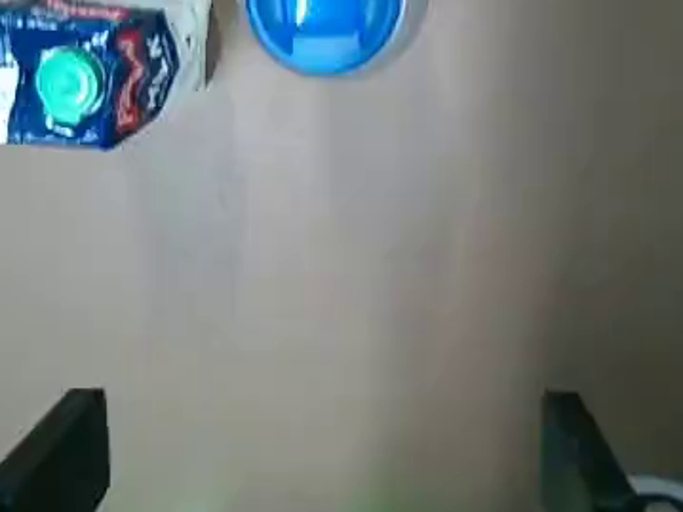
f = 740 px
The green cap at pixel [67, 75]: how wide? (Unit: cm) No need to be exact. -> Probably around 3 cm.
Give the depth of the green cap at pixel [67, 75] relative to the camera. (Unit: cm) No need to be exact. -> About 36 cm from the camera.
